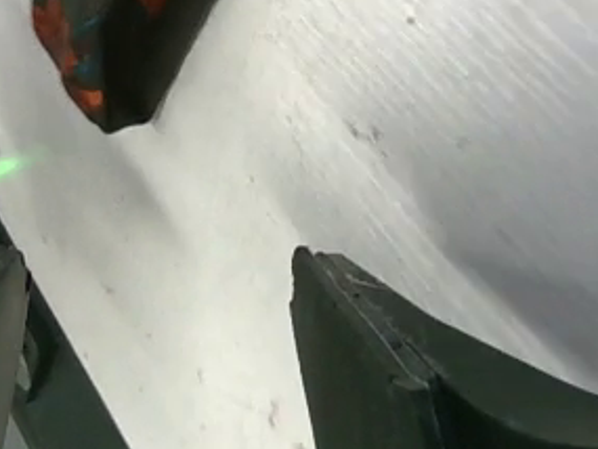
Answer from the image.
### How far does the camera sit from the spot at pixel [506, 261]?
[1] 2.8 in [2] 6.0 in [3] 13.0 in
[2]

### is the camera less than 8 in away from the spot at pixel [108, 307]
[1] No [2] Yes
[1]

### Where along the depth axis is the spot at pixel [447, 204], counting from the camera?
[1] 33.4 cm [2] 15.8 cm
[2]

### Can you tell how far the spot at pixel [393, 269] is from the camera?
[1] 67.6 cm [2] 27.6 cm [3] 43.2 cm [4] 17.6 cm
[4]

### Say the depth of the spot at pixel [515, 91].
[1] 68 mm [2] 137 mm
[2]

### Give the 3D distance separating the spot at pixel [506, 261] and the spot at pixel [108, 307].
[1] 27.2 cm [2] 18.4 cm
[2]

